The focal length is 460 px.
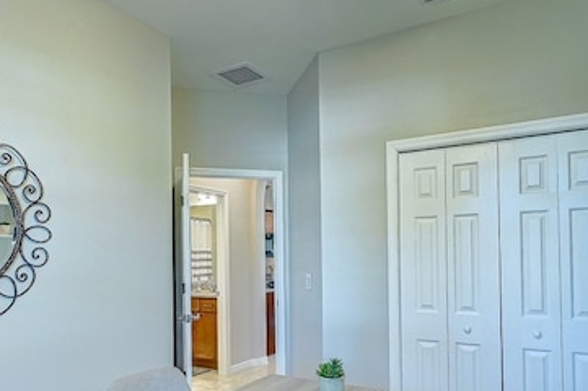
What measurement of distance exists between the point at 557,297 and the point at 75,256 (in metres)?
2.53

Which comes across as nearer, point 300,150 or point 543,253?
point 543,253

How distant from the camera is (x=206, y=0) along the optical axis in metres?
2.63

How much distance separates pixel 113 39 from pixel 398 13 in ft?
5.29

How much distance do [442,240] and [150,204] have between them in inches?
69.3

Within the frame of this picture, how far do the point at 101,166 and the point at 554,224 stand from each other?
96.3 inches

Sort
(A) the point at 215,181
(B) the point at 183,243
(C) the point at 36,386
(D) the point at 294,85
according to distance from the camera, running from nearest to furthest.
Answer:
(C) the point at 36,386 → (B) the point at 183,243 → (D) the point at 294,85 → (A) the point at 215,181

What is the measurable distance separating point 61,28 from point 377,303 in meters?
2.32

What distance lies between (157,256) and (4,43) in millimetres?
1315

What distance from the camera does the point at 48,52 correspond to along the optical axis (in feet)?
7.69

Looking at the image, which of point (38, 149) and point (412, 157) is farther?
point (412, 157)

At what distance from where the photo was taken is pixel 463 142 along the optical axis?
9.00ft

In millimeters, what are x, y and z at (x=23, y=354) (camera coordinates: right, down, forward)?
(-1236, 727, 2047)

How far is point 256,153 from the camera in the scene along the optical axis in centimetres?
381

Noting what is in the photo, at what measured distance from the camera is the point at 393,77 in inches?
119

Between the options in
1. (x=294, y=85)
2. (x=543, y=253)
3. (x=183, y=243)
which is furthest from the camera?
(x=294, y=85)

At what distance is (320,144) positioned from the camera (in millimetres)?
3242

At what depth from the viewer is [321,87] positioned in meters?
3.27

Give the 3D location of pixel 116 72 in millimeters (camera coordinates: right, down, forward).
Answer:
(-993, -674, 2681)

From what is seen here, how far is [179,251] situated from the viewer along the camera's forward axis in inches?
133

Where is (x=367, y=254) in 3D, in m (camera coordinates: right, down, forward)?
(0.47, 0.39, 2.98)

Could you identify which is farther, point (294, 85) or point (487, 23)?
point (294, 85)

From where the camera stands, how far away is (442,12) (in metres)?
2.80
